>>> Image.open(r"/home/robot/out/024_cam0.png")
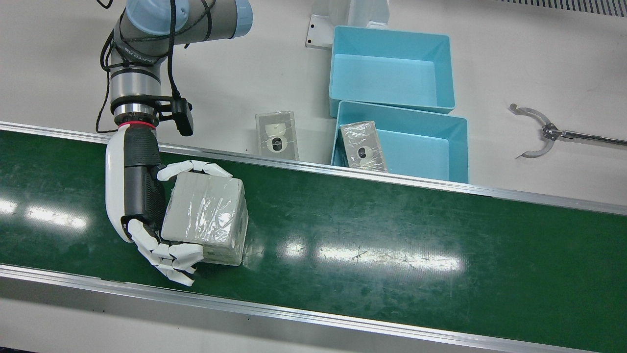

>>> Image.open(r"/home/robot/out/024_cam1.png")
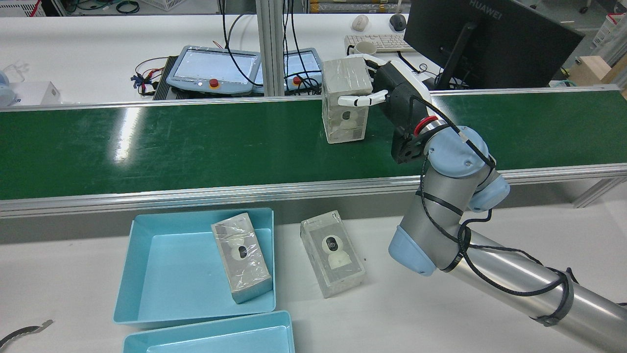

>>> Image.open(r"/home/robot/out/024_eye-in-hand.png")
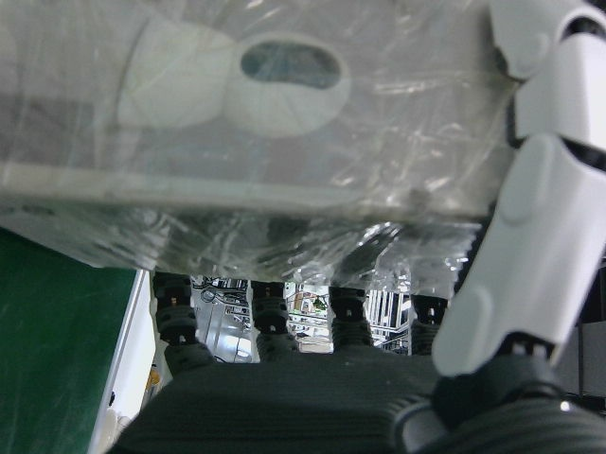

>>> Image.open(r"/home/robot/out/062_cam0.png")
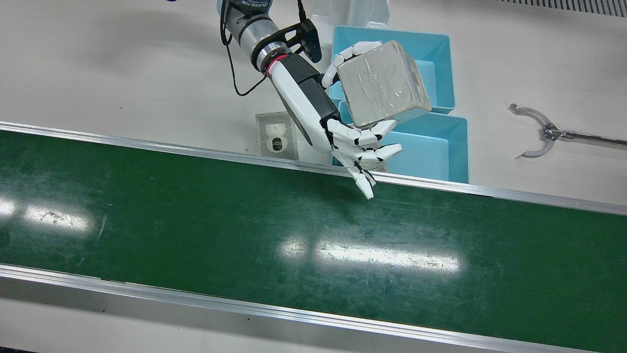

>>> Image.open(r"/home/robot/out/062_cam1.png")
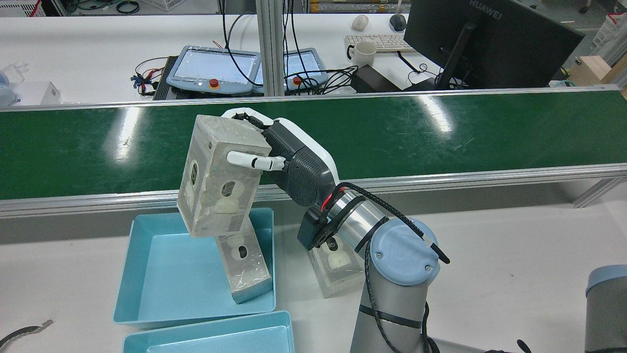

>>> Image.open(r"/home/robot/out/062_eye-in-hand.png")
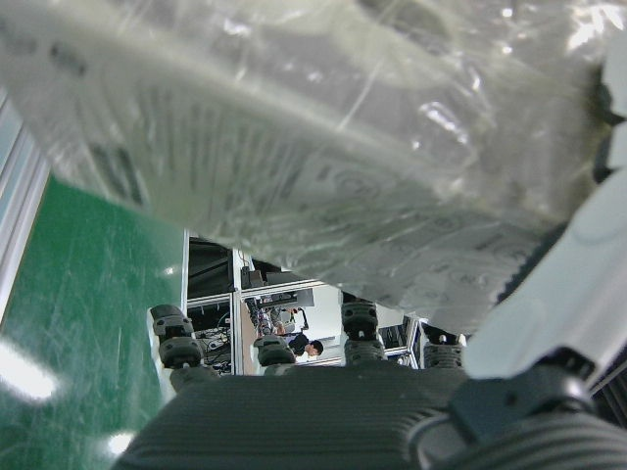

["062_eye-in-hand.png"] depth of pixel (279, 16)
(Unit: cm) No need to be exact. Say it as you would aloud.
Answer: fourteen centimetres
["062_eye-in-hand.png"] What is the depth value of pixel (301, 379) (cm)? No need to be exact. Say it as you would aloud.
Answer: ten centimetres
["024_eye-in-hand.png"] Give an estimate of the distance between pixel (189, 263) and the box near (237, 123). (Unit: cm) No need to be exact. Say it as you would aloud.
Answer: eight centimetres
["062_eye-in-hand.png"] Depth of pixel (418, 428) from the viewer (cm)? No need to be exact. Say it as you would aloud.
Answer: nine centimetres
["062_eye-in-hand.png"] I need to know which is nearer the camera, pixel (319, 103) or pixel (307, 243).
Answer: pixel (319, 103)
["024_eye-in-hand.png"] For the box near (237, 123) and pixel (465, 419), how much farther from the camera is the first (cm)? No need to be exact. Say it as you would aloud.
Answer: two centimetres
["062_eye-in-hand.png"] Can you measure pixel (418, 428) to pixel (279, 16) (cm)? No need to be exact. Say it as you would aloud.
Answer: twelve centimetres
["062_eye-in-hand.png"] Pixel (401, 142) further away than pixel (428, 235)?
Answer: no
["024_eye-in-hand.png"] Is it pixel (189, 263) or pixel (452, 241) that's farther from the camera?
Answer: pixel (189, 263)
